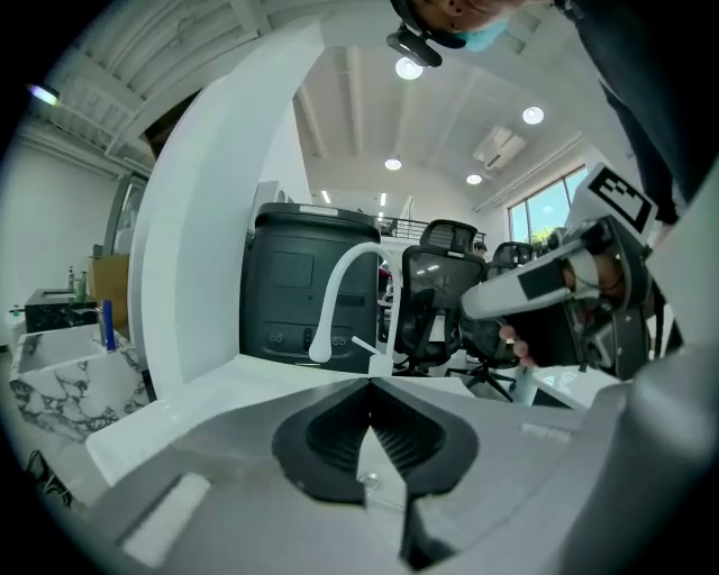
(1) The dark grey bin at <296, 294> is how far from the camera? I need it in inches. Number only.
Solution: 22.4
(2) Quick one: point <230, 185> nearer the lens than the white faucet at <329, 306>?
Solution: Nope.
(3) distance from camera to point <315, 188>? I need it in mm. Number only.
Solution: 4977
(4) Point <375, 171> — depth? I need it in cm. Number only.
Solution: 486.8
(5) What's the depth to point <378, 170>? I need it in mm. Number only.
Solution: 4860
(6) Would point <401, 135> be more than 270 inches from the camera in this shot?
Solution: Nope.
